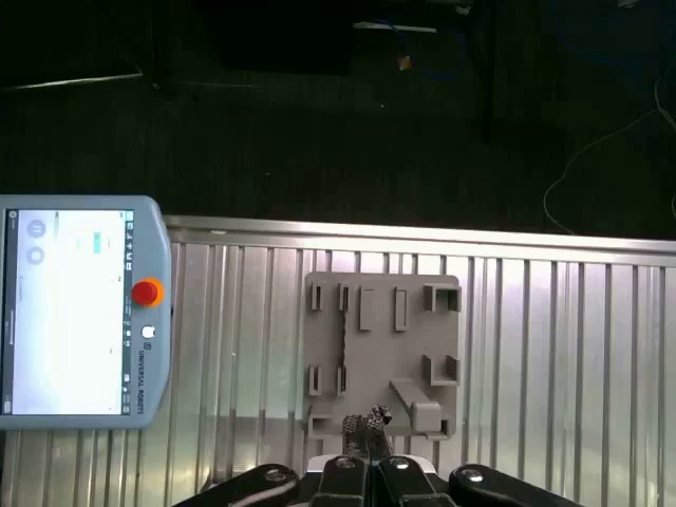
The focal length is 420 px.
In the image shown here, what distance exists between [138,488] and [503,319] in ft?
1.213

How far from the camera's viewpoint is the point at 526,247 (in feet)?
1.384

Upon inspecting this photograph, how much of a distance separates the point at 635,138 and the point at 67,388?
1326mm

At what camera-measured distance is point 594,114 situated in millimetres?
1089

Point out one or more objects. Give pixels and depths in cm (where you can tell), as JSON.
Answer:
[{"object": "grey fixture plate", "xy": [382, 354]}, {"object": "ribbed metal counter", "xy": [549, 358], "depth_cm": 41.0}, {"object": "teach pendant", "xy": [79, 305]}]

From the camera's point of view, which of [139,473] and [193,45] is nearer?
[139,473]

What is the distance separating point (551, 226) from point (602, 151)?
247mm

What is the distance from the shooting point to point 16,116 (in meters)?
1.042

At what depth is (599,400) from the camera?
0.398 m

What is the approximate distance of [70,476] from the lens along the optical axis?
0.357m

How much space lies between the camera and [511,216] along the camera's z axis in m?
1.060

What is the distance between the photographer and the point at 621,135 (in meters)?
1.089

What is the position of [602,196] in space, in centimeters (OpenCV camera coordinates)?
(68.9, -16.2, 107.5)

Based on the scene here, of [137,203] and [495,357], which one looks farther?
[495,357]

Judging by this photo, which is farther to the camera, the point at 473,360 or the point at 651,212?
the point at 651,212

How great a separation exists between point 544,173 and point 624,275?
0.745 metres

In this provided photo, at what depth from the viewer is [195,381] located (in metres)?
0.375

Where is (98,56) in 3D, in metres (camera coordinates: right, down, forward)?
(-0.609, -0.519, 1.059)
